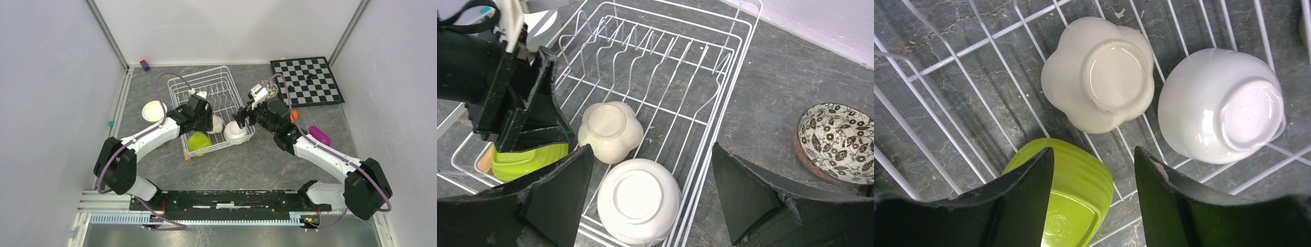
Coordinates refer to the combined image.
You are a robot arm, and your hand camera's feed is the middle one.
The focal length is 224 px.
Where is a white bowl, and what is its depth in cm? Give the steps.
Location: (639, 206)
Edge pixels: (600, 189), (677, 215)
Size in pixels = sqrt((677 - 600)^2 + (215 - 189)^2) = 81 px
True size ≈ 9.6 cm
Depth = focal length * true size / size in pixels = 224 * 9.6 / 81 = 26.5 cm
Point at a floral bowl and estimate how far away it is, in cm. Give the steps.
Location: (836, 138)
Edge pixels: (834, 103), (834, 178)
Size in pixels = 178 - 103 = 75 px
True size ≈ 10.7 cm
Depth = focal length * true size / size in pixels = 224 * 10.7 / 75 = 32.0 cm
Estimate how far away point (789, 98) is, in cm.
38.9
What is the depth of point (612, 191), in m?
0.253
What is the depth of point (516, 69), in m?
0.188
